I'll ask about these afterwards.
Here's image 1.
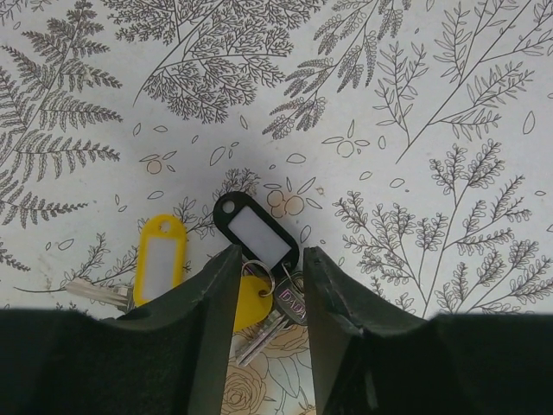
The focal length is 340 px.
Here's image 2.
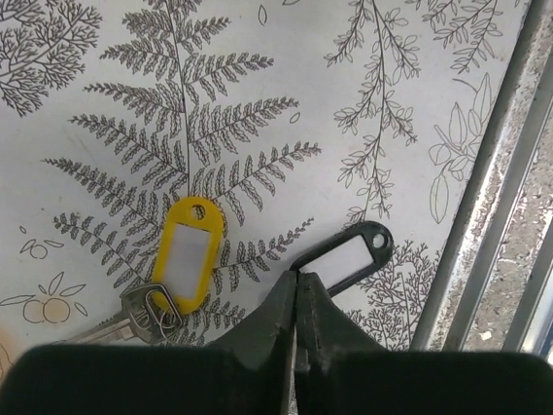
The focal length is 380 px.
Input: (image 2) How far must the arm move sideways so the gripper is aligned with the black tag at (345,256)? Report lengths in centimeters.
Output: Right: 2.1 centimetres
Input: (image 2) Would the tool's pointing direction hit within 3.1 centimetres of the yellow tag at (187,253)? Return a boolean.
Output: False
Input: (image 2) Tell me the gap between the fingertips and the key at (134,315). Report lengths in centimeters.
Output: 6.6 centimetres
